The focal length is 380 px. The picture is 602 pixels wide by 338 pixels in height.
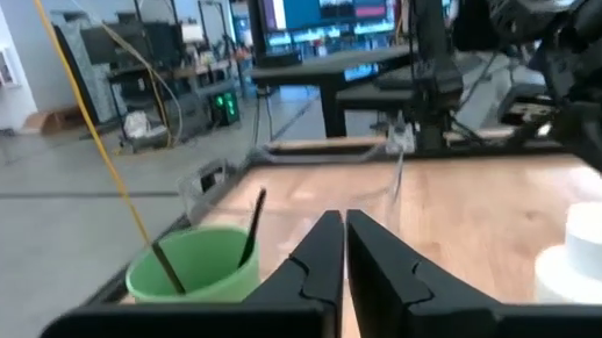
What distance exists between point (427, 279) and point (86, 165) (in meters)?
4.658

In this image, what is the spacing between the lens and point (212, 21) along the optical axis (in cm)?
518.8

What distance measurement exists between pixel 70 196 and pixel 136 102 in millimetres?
1658

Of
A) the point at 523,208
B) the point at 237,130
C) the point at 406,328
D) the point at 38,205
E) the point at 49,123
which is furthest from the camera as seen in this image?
the point at 49,123

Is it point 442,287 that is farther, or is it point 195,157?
point 195,157

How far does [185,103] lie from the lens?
4640 mm

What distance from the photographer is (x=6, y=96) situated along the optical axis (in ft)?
17.721

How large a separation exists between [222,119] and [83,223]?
243.6 cm

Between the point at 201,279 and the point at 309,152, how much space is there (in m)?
0.530

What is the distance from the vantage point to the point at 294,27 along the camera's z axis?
1.235 m

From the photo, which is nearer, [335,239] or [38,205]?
[335,239]

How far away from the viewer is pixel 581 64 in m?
0.405

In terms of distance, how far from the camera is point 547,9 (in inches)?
17.51

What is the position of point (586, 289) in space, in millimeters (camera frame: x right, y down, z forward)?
(119, 51, 156)

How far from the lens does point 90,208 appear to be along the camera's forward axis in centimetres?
296.9

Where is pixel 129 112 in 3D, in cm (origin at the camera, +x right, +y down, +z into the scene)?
(-209.6, -69.8, 458.9)

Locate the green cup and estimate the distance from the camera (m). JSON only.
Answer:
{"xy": [195, 270], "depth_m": 0.289}

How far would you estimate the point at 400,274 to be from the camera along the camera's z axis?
68 mm
